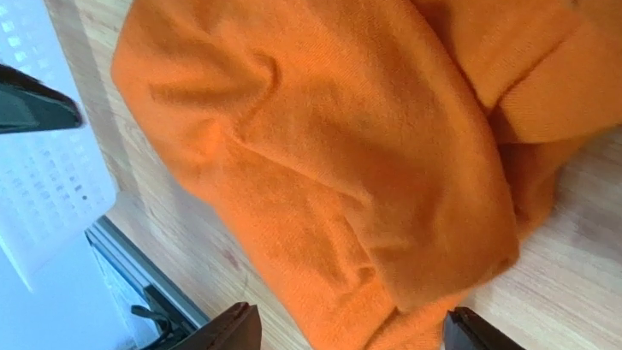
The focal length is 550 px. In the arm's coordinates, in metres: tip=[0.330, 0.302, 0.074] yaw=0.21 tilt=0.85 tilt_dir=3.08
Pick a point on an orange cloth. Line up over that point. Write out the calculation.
Orange cloth: pixel (368, 86)
Going straight down, the gripper lands at: (380, 295)
Offset right in the picture ≈ -0.021 m
Offset up in the picture ≈ 0.050 m
Picture right, in the arm's axes = (cos(yaw), sin(yaw)) = (cos(0.21), sin(0.21)) = (0.978, 0.208)
Picture up, in the arm's axes = (-sin(yaw), cos(yaw)) = (-0.208, 0.978)
Move = offset right × picture right + offset up × picture up = -0.021 × (0.978, 0.208) + 0.050 × (-0.208, 0.978) = (-0.031, 0.045) m
New position = tip + move = (0.330, 0.302) + (-0.031, 0.045) = (0.299, 0.347) m
Length of the move = √((-0.031)² + 0.045²) = 0.055 m
Lined up before the move (within 0.02 m)? 0.055 ≥ 0.02, so no
